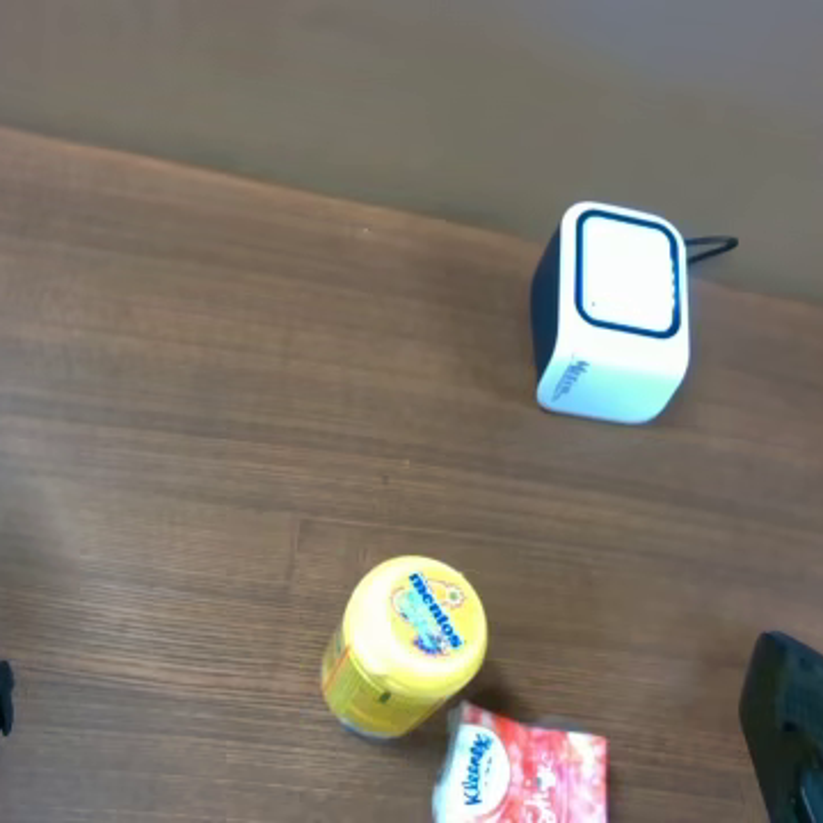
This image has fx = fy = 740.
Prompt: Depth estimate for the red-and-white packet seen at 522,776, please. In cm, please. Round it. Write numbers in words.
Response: thirty-two centimetres

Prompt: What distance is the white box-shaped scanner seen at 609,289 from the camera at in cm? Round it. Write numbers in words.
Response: forty-seven centimetres

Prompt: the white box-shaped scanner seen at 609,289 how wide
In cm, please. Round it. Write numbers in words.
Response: ten centimetres

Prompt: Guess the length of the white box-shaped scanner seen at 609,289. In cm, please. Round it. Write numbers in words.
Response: fourteen centimetres

